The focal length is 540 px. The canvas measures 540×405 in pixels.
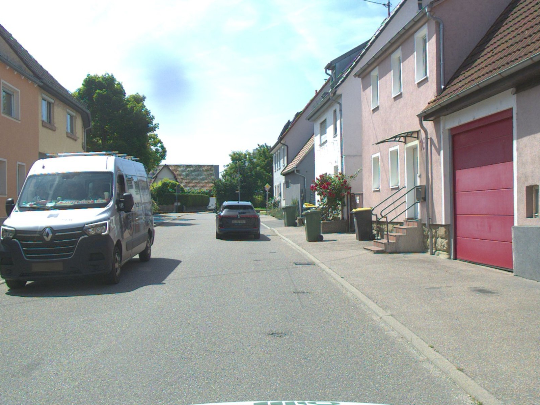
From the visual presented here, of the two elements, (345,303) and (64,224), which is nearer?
(345,303)

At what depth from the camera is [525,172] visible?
9.91 metres

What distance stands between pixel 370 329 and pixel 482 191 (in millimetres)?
6479

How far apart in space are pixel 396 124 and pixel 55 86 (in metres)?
16.7

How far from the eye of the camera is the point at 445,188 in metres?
13.2

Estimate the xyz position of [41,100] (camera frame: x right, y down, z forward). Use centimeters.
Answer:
(-971, -413, 2311)

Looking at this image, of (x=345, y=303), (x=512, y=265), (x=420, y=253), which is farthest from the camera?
(x=420, y=253)

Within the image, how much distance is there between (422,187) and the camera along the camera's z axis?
46.9 ft

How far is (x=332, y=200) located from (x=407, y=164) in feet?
25.2

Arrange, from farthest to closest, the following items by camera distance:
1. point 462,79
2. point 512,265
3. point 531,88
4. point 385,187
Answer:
point 385,187, point 462,79, point 512,265, point 531,88

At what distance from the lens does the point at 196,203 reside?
72287 millimetres

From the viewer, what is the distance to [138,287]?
975 cm

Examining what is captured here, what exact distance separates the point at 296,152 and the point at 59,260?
3441cm

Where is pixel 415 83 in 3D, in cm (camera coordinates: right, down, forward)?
(398, -309, 1487)

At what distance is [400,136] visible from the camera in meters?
14.8

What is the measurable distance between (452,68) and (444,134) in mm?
1643

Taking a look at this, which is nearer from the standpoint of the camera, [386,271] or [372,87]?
[386,271]

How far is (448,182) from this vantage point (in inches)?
518

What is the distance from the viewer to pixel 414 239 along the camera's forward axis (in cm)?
1465

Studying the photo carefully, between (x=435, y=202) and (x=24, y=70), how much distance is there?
1718cm

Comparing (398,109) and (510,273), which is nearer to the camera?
(510,273)

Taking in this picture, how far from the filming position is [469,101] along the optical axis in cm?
1181

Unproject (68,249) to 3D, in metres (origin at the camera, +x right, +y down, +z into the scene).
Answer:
(-3.71, 0.83, 10.01)
